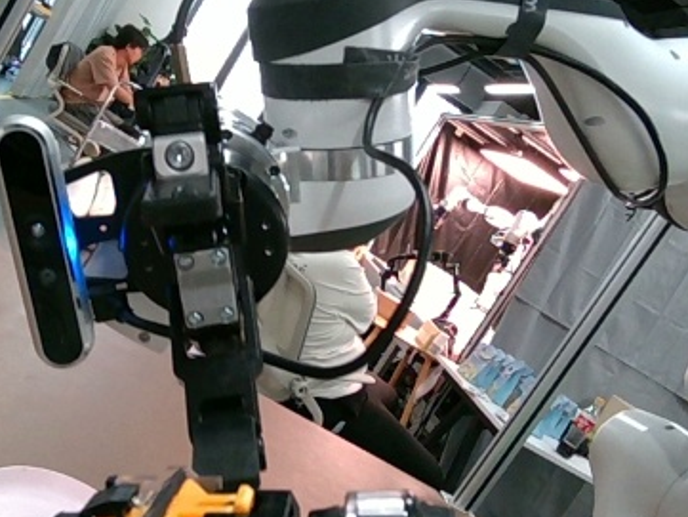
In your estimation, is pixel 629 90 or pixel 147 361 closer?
pixel 629 90

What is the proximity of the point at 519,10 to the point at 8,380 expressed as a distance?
0.743 metres

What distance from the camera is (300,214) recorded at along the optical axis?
479 millimetres

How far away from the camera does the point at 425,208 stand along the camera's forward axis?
0.490 m

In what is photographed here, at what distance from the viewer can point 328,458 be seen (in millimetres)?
1313

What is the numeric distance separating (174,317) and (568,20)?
1.179 ft

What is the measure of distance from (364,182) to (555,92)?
0.591 feet

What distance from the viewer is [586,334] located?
169.3cm

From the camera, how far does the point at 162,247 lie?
0.969 ft

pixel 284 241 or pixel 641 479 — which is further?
pixel 641 479

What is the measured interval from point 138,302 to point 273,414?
1051 mm

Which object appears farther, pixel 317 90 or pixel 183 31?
pixel 317 90

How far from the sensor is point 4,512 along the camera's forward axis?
2.193 ft

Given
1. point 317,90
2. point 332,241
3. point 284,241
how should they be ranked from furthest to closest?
point 332,241 > point 317,90 > point 284,241

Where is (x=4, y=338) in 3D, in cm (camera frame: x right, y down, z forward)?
(-47.0, 11.1, 99.3)

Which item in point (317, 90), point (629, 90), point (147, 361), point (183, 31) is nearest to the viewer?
point (183, 31)

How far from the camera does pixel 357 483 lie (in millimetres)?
1288

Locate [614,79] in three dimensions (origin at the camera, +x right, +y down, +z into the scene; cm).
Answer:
(18.9, -12.6, 52.9)

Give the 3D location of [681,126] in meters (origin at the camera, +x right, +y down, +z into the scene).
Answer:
(0.243, -0.095, 0.548)

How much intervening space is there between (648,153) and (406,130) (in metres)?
0.199

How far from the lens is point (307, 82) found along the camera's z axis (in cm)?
45.7

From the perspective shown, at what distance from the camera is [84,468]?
82.3cm

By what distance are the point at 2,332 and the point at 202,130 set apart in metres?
0.851
